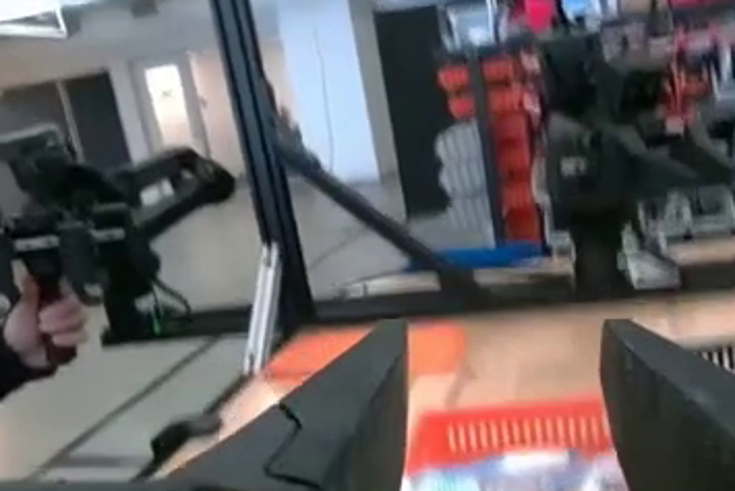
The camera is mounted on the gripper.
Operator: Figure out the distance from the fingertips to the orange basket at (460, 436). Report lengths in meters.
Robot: Roughly 0.344 meters.
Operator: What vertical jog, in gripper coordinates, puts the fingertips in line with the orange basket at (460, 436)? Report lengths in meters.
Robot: 0.221 meters down.
